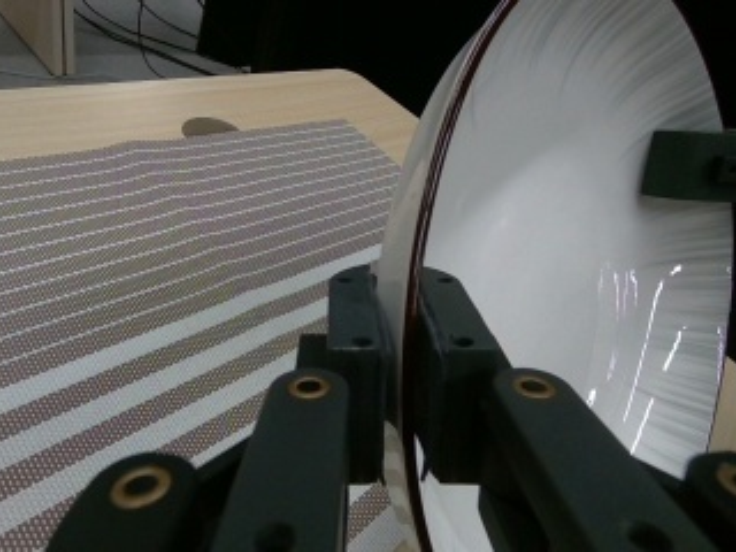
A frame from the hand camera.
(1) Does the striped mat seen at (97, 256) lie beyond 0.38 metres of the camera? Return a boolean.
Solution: False
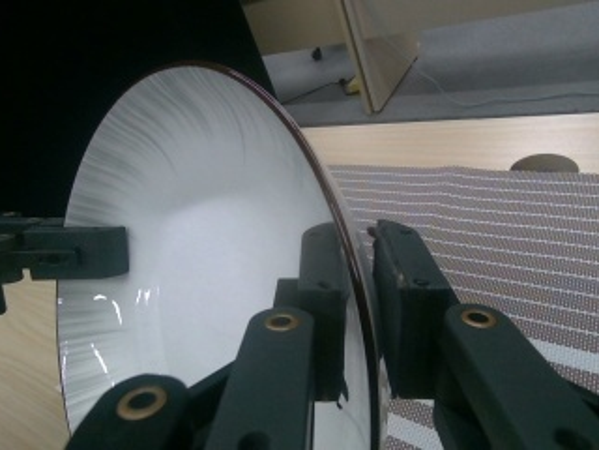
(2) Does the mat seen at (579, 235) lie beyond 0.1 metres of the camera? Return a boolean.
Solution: True
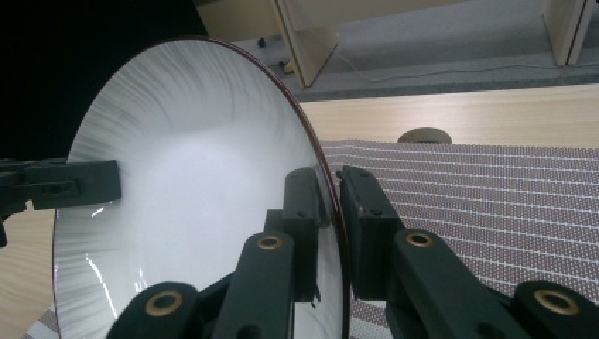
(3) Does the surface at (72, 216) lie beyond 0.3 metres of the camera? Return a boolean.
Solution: False
